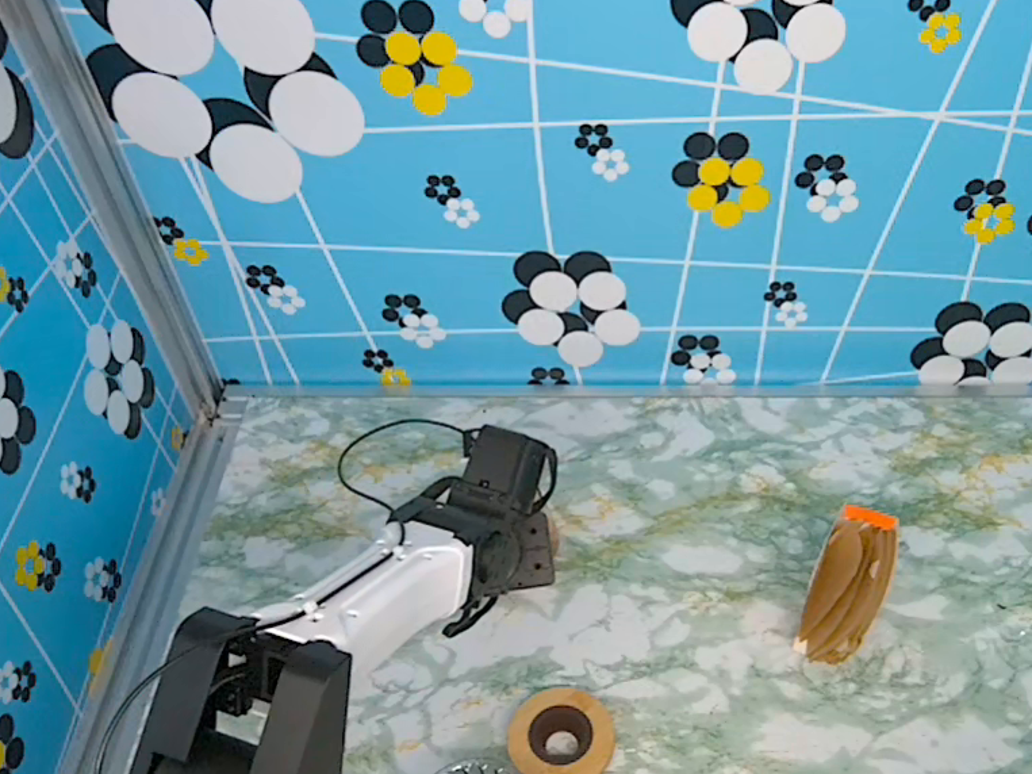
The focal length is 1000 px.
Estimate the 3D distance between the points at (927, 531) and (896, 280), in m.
0.288
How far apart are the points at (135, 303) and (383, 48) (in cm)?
42.1
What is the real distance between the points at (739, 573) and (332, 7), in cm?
67.8
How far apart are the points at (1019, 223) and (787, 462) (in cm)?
36.3
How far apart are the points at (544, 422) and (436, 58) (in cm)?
42.8
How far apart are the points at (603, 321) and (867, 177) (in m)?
0.342
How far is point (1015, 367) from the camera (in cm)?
124.3
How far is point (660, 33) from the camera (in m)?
0.931
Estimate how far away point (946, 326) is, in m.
1.208
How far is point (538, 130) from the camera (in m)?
1.008
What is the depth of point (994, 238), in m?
1.110
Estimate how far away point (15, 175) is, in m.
0.901
